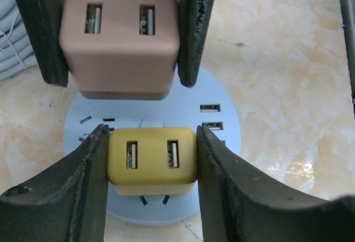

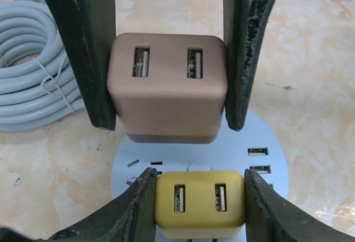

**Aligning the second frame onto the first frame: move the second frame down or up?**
up

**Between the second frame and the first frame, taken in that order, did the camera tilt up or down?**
down

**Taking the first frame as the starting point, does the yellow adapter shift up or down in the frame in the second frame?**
down

